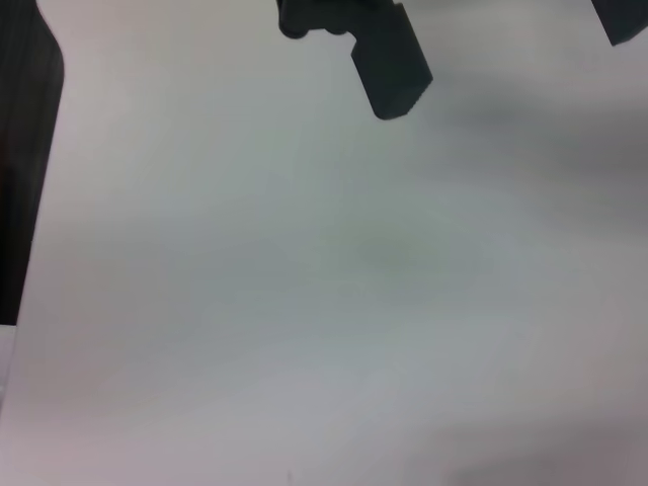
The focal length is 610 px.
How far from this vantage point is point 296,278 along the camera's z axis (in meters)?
0.235

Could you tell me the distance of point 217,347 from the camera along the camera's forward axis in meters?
0.226

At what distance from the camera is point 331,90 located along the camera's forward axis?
0.268m

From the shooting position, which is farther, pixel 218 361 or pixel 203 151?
pixel 203 151

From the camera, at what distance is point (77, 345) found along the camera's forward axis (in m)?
0.230

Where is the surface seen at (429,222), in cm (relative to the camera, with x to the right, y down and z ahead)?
(3.9, -0.9, 24.1)

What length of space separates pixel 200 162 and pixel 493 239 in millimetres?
123

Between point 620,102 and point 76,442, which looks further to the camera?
point 620,102

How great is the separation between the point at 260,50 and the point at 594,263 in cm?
16.8

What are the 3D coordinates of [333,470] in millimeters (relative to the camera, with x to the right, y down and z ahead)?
(1, 76, 208)

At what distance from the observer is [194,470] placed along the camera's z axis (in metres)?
0.210

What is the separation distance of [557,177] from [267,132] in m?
0.120

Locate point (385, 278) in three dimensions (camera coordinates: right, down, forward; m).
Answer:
(0.021, 0.013, 0.233)

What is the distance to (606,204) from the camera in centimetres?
23.9

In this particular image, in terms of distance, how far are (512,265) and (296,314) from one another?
84mm

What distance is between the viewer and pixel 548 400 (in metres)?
0.212

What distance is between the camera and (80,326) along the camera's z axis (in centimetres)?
23.3

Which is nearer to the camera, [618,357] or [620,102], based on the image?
[618,357]

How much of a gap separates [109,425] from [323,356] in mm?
79

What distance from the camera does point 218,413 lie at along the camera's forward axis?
21.7 centimetres

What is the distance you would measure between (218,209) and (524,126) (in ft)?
0.429
